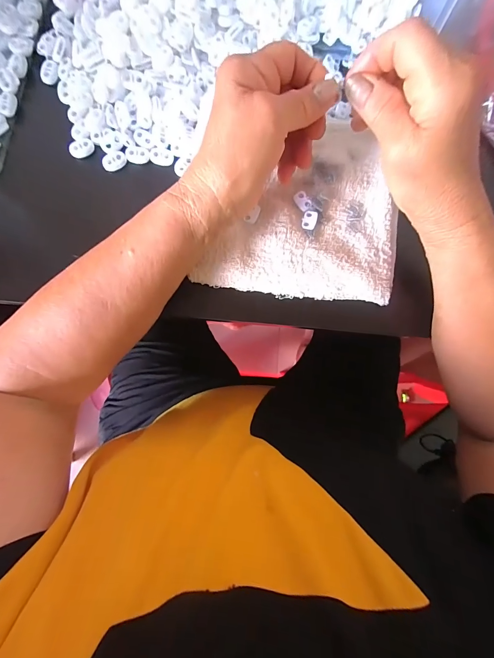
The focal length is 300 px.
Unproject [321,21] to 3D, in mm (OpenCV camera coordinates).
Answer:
(72, -298, 295)

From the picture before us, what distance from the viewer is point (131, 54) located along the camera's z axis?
11.10 inches

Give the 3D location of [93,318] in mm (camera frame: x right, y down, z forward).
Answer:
(-114, -8, 225)

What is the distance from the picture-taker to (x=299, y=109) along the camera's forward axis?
20.4 centimetres

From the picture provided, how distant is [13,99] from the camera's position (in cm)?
29.2

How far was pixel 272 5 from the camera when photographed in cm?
28.1

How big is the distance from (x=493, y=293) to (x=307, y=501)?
20.2cm

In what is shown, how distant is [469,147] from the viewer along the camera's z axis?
185 mm

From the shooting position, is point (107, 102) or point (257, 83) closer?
point (257, 83)

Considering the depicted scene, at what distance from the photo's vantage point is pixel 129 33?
27.9 centimetres

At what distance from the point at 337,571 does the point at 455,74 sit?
282 mm

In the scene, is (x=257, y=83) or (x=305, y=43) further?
(x=305, y=43)

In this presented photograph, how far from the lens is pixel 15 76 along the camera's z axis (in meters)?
0.290

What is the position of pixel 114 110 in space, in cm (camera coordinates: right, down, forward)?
(-12.6, -20.8, 28.9)

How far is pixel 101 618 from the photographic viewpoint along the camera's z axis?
5.56 inches

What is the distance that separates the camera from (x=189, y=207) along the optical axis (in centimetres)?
20.8

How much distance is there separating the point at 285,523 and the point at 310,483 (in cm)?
3.5

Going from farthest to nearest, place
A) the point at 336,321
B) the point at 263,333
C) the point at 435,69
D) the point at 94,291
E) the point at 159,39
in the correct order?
the point at 263,333 > the point at 336,321 > the point at 159,39 > the point at 94,291 > the point at 435,69

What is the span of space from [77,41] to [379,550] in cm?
48.4

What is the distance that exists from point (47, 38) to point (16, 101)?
6.9cm

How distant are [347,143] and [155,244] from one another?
21.7 centimetres

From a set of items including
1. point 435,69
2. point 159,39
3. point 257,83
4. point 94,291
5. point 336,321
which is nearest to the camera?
point 435,69
